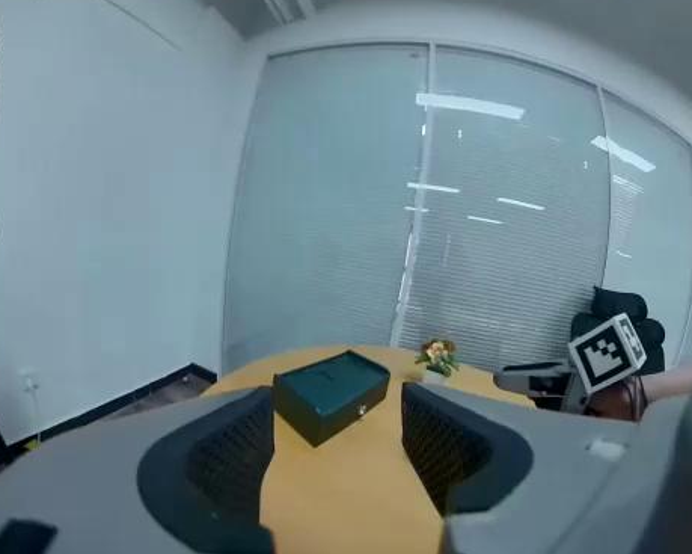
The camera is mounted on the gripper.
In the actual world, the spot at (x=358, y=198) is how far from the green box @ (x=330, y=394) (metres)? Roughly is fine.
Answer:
Around 0.99 m
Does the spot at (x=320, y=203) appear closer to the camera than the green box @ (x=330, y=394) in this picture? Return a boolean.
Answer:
False
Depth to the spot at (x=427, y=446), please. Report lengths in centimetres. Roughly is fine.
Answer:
Around 9 cm
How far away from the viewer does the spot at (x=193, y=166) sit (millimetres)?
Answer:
Around 1150 mm
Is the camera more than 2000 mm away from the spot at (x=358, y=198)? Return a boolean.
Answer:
False
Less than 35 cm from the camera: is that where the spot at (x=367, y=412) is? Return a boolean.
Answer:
False
